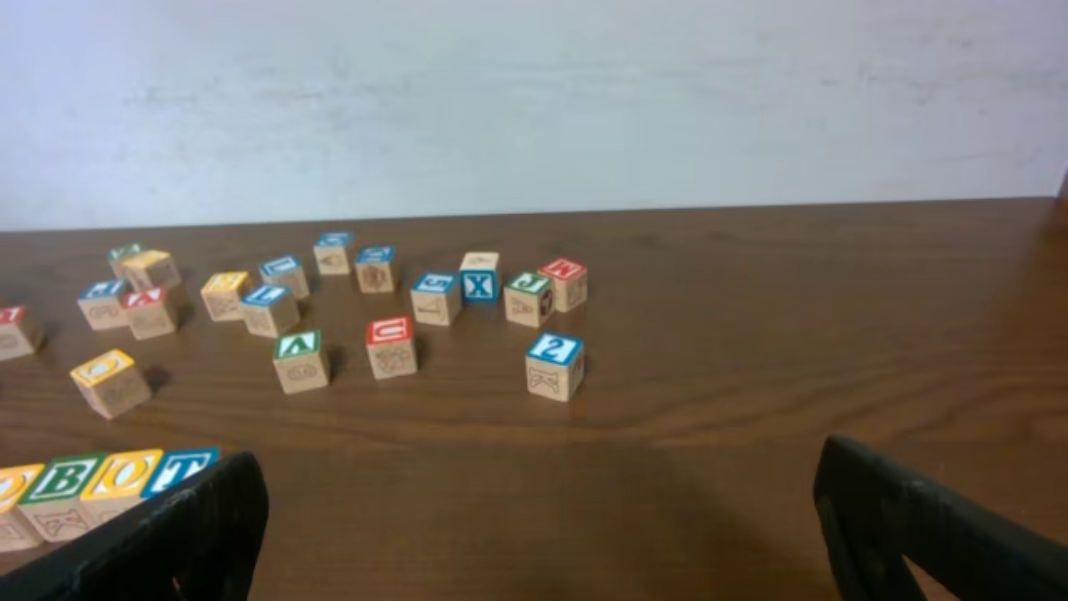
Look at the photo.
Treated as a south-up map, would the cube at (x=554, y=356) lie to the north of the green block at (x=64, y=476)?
no
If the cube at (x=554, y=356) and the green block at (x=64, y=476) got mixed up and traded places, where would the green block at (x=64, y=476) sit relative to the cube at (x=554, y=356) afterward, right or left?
right
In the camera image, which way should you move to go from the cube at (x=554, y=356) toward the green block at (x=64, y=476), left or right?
left
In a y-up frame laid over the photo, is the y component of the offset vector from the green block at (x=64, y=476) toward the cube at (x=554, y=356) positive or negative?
positive
